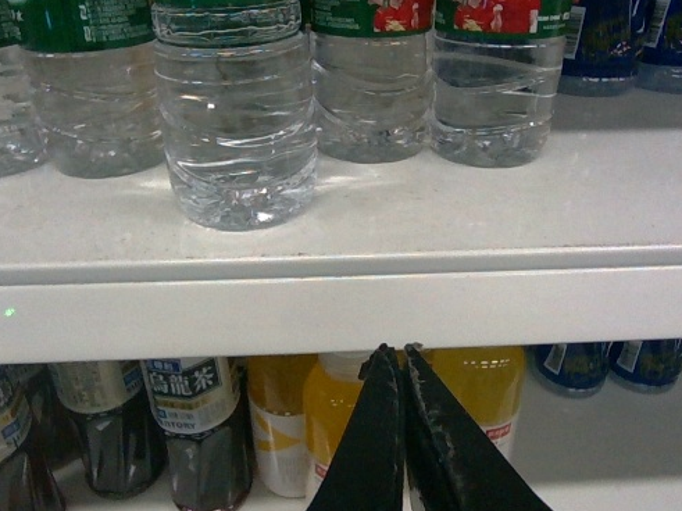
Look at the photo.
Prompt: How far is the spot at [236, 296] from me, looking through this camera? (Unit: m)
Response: About 0.201 meters

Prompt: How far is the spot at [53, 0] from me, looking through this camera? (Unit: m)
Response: About 0.220 meters

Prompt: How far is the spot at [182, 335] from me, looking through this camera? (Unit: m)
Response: About 0.202 meters

